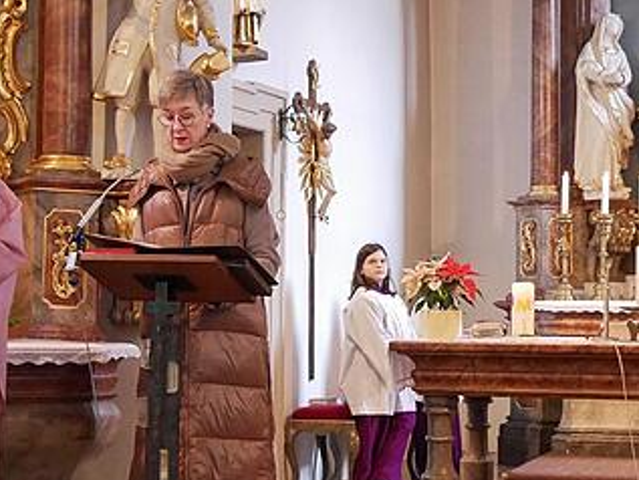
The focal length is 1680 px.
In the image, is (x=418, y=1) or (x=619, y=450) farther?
(x=418, y=1)

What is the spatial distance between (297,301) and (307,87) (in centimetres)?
150

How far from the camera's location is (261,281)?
486cm

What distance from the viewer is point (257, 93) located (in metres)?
10.8

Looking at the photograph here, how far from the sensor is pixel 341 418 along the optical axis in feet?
35.2

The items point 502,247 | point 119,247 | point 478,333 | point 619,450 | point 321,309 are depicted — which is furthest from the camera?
point 502,247

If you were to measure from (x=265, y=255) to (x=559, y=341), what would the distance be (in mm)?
1244

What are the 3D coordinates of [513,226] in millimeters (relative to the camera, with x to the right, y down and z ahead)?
(1671, -113, 14430)

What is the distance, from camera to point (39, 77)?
7.21 meters

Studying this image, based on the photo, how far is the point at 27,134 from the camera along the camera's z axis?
7208mm

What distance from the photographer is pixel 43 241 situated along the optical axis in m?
7.08

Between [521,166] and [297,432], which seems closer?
[297,432]

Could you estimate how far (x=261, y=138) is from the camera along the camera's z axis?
430 inches

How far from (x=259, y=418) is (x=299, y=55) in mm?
6485

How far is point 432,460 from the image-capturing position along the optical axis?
6.18m

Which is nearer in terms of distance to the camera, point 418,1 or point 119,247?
point 119,247

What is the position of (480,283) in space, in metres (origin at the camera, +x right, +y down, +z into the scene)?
(1.40, 0.38, 14.56)

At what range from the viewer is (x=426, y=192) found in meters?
14.7

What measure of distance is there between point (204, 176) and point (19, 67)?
83.6 inches

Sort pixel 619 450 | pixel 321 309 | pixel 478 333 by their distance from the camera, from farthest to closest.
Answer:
pixel 321 309 → pixel 619 450 → pixel 478 333

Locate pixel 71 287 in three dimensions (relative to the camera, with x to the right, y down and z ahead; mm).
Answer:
(-1028, 197, 7084)

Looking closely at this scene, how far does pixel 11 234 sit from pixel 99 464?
1.61 m

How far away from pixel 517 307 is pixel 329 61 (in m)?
5.97
